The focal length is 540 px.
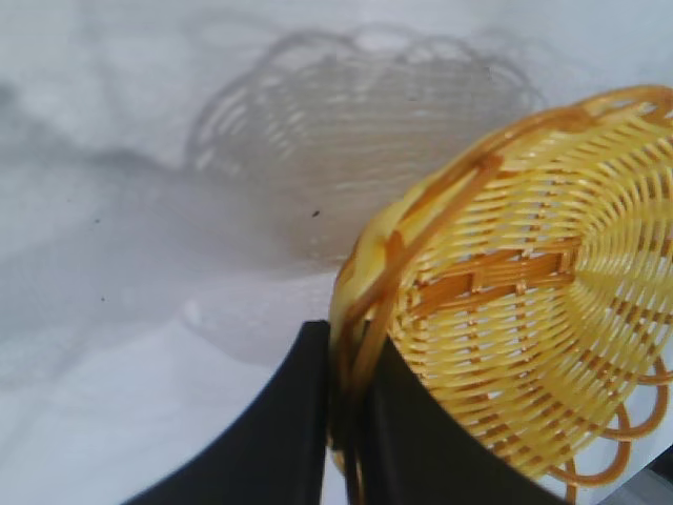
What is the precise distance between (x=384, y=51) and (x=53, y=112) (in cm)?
11.0

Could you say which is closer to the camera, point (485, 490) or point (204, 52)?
point (485, 490)

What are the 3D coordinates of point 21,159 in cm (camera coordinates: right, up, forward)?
(-8.5, 2.1, 14.4)

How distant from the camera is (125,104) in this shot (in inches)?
6.01

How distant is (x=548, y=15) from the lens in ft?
0.762

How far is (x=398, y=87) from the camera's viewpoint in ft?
0.675

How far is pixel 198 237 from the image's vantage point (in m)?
0.183

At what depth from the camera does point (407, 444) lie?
0.073 meters

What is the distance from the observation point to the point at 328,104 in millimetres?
191

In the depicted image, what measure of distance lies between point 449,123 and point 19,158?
6.15 inches

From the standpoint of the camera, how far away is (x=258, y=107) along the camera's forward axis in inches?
6.89

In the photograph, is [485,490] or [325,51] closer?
[485,490]

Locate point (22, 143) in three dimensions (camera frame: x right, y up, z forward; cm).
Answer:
(-8.4, 2.5, 14.3)

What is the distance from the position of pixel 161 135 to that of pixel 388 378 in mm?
107

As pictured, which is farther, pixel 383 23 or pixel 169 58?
pixel 383 23

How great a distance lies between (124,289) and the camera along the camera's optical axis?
178 mm

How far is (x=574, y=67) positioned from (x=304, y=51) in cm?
14.5

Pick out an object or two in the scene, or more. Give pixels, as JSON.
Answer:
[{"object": "basket", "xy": [526, 304]}]
